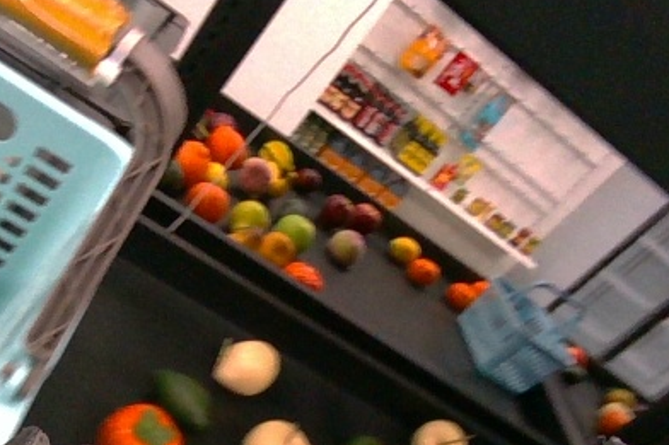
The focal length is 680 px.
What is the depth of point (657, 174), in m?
0.555
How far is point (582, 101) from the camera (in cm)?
51.8
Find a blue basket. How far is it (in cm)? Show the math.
Pixel: (516, 341)
Edge pixels: (482, 296), (562, 368)
Apparent size = sqrt((562 - 482)**2 + (368 - 296)**2) = 108 px
Physical size ~ 27.1 cm
Distance from the camera = focal length * physical size / apparent size = 680 * 27.1 / 108 = 170.6 cm
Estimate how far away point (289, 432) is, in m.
0.859
